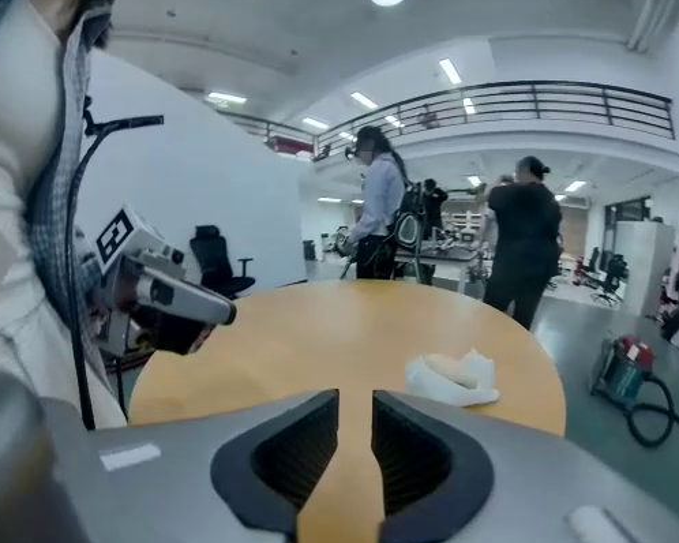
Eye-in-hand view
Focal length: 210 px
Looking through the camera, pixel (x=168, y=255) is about 8.7 inches away.
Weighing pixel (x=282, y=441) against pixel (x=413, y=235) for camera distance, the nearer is pixel (x=282, y=441).
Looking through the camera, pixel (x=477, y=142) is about 97.9 inches away.
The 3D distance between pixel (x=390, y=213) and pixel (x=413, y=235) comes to 7.0 inches.
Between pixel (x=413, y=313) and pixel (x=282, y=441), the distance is 21.2 inches.
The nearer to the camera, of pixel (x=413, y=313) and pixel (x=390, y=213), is pixel (x=413, y=313).
